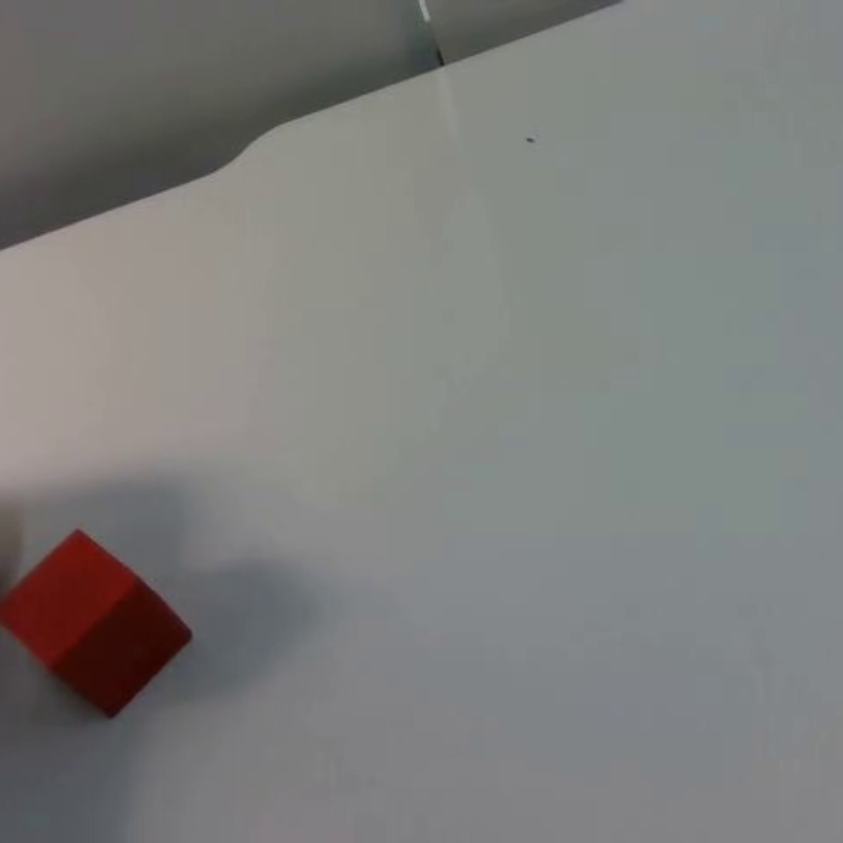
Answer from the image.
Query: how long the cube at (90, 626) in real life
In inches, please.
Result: Approximately 2.7 inches
